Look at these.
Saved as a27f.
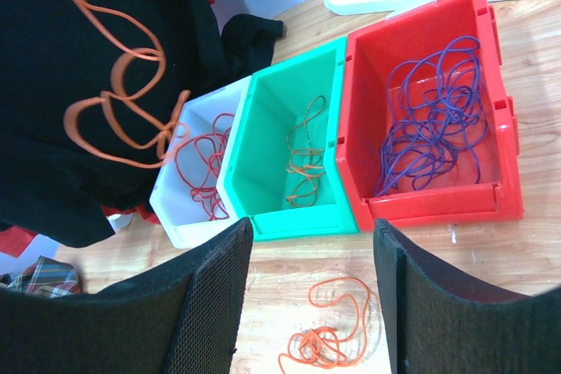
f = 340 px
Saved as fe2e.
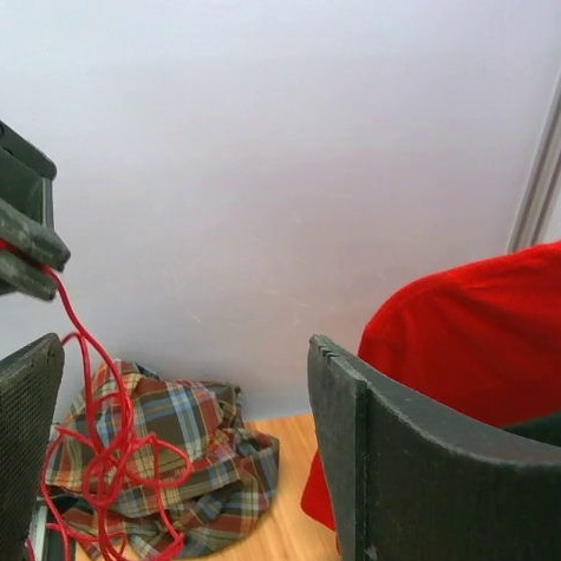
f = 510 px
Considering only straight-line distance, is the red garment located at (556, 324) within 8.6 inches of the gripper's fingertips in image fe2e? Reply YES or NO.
NO.
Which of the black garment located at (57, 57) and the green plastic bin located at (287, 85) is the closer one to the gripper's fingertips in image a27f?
The green plastic bin.
